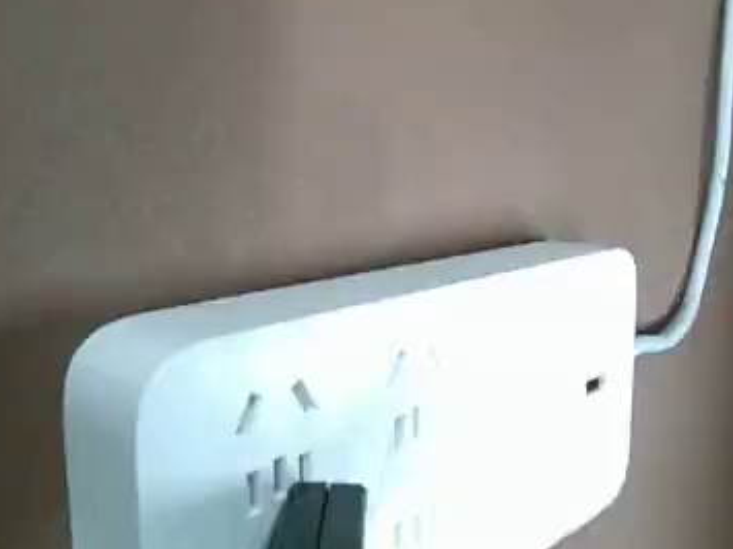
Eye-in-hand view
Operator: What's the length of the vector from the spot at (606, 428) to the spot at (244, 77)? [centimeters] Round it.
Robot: Around 16 centimeters.
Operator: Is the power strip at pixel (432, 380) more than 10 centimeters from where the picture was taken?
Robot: Yep.
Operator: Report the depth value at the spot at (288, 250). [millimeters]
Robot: Around 187 millimeters.
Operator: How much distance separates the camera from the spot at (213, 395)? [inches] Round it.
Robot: Around 6 inches.
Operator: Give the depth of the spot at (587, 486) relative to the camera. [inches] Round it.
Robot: Around 10 inches.
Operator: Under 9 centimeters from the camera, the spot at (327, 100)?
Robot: Nope.
